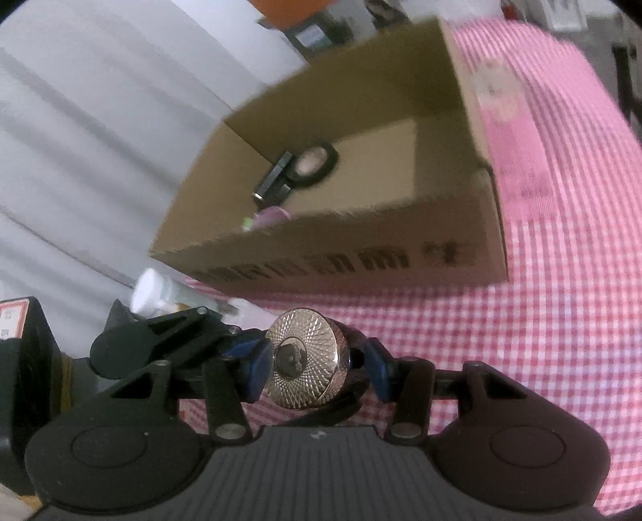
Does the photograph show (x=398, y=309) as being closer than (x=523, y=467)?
No

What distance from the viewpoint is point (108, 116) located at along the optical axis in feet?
2.982

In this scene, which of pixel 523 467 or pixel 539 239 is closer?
pixel 523 467

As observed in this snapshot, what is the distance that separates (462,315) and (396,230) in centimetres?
8.7

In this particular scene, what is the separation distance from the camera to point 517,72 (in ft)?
0.753

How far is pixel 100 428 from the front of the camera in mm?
47

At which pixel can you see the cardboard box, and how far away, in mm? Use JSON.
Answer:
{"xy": [401, 249], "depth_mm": 171}

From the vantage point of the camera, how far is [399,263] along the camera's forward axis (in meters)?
0.189

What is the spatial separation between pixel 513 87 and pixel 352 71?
18.0 cm

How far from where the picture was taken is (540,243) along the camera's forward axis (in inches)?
6.83

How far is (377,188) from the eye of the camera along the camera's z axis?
0.963 ft

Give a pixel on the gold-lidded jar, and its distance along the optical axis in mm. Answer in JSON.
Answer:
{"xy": [307, 359], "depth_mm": 126}

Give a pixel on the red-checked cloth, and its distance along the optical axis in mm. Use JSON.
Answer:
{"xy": [561, 321], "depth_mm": 145}

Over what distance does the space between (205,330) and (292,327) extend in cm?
7.4

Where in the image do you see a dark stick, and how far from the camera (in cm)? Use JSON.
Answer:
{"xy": [275, 178], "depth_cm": 39.3}

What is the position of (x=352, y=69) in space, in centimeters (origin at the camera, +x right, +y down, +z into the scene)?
(3.7, -21.5, 26.4)

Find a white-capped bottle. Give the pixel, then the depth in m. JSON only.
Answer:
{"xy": [151, 291], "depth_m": 0.270}

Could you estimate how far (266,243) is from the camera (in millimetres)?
200

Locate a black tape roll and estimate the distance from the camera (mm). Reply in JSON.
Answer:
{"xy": [315, 164], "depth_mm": 363}

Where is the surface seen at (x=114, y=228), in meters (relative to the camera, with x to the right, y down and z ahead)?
(-0.813, -0.183, 1.002)

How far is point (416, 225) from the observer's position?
5.69 inches

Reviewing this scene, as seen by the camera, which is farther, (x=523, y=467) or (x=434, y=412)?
(x=434, y=412)

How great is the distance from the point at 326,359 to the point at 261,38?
69.24 inches
